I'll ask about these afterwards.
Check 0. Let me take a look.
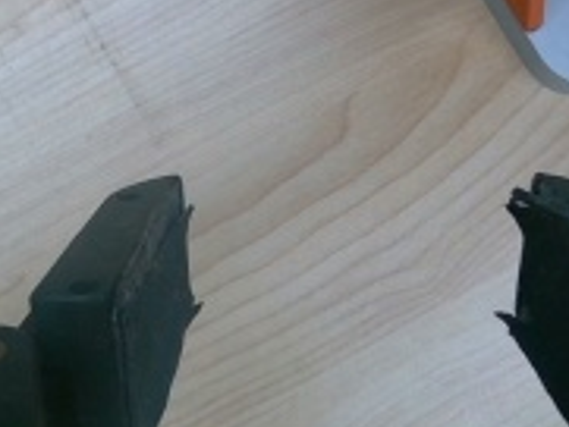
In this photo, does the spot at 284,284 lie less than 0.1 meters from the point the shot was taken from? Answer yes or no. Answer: No.
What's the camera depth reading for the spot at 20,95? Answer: 0.252 meters.
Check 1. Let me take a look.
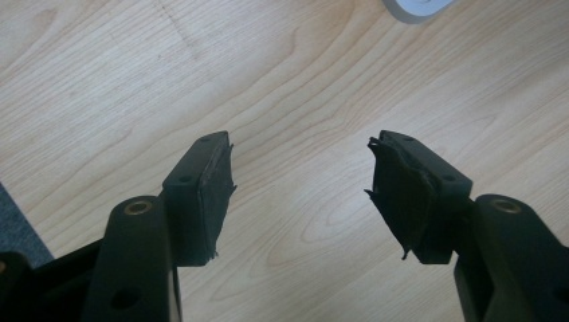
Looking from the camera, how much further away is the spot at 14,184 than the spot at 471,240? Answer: 0.122 meters.
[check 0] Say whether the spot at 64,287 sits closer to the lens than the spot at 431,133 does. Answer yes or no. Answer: Yes.
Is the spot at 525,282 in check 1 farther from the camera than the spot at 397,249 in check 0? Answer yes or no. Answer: No.
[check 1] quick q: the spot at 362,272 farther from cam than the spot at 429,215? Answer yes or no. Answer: Yes.
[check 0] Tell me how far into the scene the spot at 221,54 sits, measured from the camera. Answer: 0.259 meters.
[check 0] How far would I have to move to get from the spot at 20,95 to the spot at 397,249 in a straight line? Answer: 0.149 meters.
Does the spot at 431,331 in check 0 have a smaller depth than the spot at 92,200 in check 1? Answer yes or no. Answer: No.
